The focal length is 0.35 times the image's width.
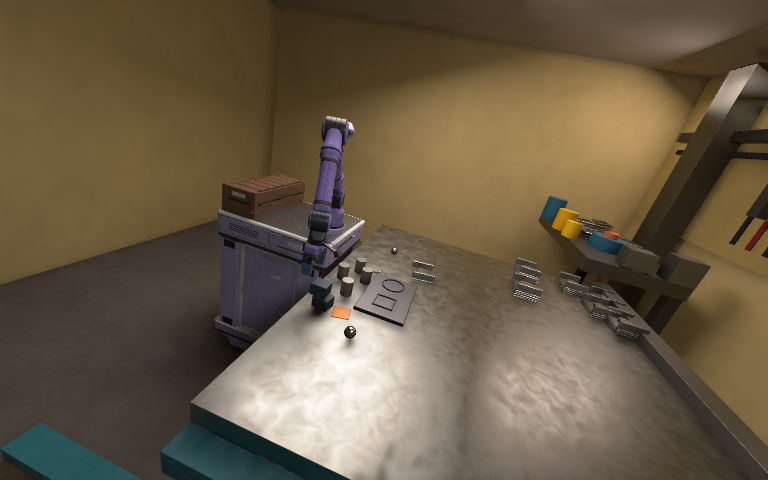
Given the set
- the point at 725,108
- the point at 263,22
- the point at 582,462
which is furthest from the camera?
the point at 263,22

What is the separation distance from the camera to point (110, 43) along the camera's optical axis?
7.167ft

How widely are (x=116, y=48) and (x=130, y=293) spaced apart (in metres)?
1.869

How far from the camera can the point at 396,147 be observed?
3612 mm

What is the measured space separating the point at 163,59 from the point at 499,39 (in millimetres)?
3162

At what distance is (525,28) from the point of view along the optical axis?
255.9 centimetres

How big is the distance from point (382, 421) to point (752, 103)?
319.0 cm

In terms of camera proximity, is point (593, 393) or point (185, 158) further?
point (185, 158)

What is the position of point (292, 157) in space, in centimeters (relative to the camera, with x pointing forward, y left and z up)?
(403.2, 126.3, 113.9)

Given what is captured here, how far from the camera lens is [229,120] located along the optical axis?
3448mm

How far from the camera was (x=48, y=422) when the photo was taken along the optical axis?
1344 mm

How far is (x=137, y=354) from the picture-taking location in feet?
5.761

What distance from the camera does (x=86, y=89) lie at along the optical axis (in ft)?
6.997

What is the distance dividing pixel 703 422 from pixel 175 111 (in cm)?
407.2

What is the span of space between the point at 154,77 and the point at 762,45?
4.566 meters

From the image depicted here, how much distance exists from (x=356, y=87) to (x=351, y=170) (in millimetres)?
986

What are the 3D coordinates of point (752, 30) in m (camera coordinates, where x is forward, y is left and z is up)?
(1.816, -2.291, 1.303)

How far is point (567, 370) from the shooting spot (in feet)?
3.808

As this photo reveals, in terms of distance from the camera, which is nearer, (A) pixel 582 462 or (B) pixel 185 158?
(A) pixel 582 462

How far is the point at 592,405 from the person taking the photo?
1.016 metres

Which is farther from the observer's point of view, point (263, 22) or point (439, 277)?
point (263, 22)

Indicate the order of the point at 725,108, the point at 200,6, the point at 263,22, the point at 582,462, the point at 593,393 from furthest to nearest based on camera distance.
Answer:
1. the point at 263,22
2. the point at 200,6
3. the point at 725,108
4. the point at 593,393
5. the point at 582,462

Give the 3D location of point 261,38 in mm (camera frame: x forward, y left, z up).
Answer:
(3536, 1483, 2439)
